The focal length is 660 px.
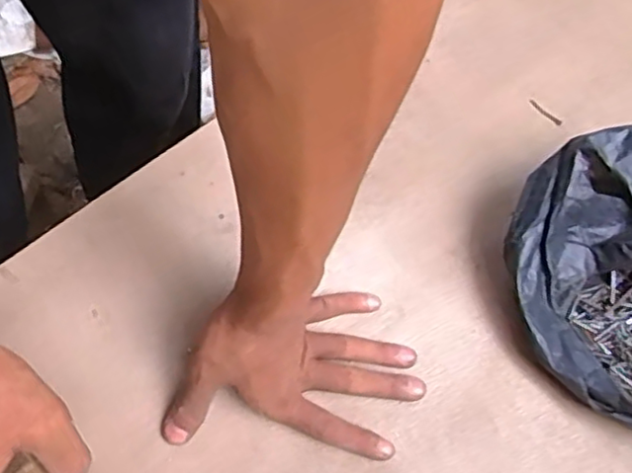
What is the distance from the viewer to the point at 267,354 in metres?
0.388

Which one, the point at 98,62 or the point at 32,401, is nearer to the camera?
the point at 32,401

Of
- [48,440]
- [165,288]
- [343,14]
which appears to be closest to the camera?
[343,14]

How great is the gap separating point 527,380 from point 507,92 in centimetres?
25.7

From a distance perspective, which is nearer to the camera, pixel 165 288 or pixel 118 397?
pixel 118 397

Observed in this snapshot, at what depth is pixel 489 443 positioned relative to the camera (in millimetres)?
444

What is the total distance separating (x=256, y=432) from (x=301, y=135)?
0.263 m

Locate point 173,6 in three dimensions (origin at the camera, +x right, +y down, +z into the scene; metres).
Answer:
(-0.136, -0.219, 0.615)

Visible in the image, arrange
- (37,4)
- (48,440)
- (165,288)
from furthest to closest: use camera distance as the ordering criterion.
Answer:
(37,4), (165,288), (48,440)

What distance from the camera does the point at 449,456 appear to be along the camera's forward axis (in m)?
0.439

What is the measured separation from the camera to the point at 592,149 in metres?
0.463

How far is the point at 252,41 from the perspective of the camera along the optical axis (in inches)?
8.13

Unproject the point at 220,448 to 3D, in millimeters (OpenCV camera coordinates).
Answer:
(-63, 140, 430)

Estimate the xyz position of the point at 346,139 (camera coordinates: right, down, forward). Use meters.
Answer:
(0.011, -0.035, 0.236)

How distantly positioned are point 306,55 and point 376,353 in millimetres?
290

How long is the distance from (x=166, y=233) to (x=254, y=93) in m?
0.298

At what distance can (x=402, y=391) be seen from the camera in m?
0.445

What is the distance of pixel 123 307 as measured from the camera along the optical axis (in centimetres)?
46.9

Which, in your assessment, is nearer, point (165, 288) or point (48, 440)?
point (48, 440)

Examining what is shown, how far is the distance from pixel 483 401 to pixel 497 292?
8.2 centimetres

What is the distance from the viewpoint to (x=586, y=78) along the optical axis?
59.4cm

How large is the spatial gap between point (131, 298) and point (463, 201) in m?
0.265

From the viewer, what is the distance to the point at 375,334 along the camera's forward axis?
1.555 feet
